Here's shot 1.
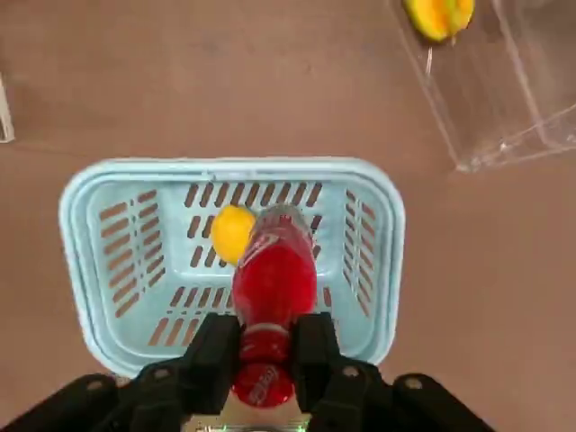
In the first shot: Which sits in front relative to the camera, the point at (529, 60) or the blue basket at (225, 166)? The blue basket at (225, 166)
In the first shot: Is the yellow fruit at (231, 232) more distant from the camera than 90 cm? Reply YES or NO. NO
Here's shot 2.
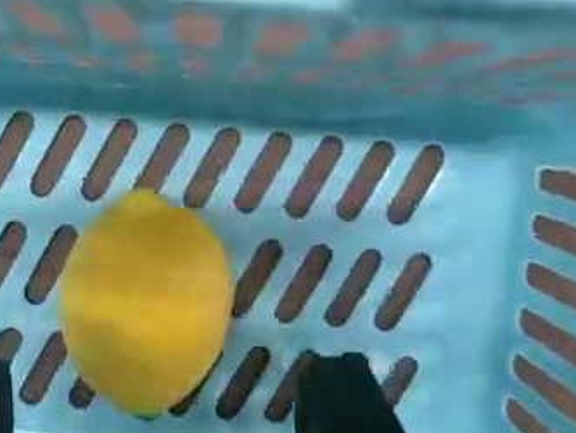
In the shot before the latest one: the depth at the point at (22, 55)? 44.7 cm
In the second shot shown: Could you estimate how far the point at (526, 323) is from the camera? 28.6 cm
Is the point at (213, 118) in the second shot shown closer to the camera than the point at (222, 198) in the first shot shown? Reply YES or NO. YES
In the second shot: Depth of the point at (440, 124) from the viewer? 29.1 cm
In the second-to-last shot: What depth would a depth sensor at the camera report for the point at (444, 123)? 46.5 cm
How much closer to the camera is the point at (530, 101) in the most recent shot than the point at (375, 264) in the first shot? 10.8 cm
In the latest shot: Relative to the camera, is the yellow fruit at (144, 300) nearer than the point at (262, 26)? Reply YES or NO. NO
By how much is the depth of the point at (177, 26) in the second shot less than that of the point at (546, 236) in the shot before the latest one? 36.1 cm
